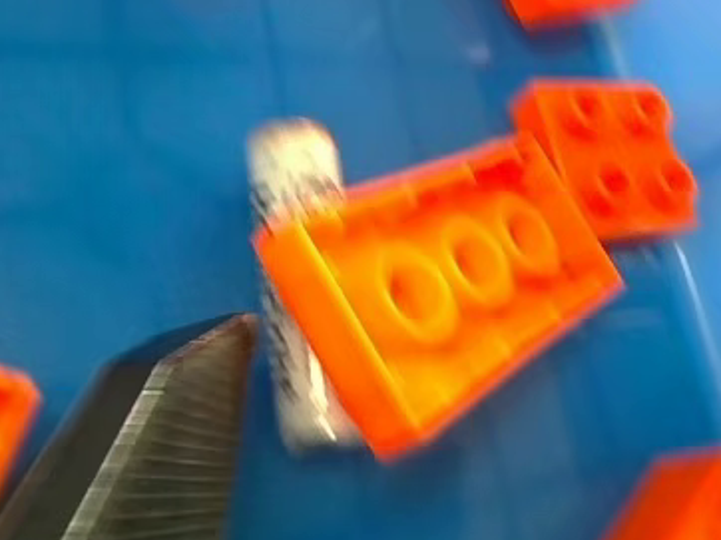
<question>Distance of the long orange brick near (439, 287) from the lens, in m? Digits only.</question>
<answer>0.108</answer>
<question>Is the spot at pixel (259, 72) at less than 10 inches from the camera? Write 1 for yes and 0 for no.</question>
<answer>1</answer>
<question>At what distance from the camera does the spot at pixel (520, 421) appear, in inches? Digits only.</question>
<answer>5.2</answer>
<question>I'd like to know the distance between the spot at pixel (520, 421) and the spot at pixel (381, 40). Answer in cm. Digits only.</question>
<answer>7.6</answer>
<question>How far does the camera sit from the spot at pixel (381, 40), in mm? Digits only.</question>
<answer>151</answer>
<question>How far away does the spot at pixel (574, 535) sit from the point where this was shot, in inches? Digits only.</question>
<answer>5.0</answer>
